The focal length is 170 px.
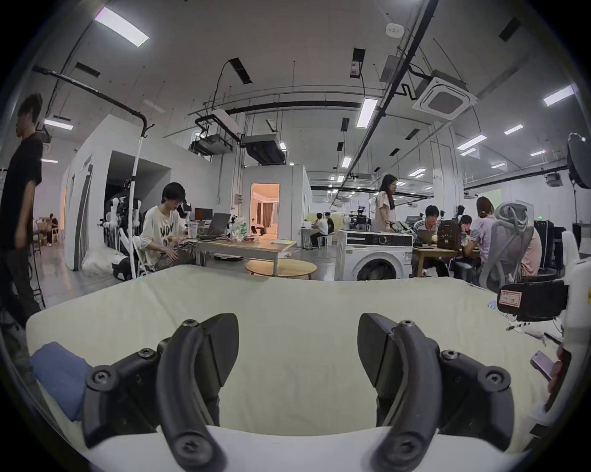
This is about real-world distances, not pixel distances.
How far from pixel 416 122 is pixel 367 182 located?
11.525 ft

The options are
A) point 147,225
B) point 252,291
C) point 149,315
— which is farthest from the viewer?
point 147,225

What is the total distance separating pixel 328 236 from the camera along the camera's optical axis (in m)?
6.22

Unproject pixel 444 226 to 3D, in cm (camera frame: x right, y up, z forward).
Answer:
(132.6, 9.1, 120.0)

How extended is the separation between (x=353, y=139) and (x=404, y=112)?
8.119 feet

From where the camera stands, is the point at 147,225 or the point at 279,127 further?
the point at 279,127

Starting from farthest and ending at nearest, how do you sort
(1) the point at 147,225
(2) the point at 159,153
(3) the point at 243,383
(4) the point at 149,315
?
(2) the point at 159,153
(1) the point at 147,225
(4) the point at 149,315
(3) the point at 243,383

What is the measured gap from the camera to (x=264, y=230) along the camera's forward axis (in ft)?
20.75

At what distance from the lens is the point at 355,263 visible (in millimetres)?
1305

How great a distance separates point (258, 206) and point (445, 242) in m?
5.93

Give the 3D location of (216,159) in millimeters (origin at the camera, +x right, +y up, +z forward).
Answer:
(-2890, 2821, 5619)

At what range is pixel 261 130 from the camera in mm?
5894

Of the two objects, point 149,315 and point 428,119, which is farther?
point 428,119

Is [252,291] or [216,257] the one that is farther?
[216,257]

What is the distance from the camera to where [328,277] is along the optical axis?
3.08m

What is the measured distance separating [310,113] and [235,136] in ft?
9.20

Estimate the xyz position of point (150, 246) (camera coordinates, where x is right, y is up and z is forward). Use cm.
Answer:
(-127.5, -9.2, 119.8)

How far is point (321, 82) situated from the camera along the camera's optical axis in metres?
3.12

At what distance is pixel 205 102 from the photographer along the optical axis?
143.41 inches

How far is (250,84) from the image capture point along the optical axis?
356.3 centimetres

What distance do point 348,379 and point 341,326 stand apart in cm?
22.2

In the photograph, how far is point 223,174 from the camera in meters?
5.65

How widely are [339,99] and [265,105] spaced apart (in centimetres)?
202.5
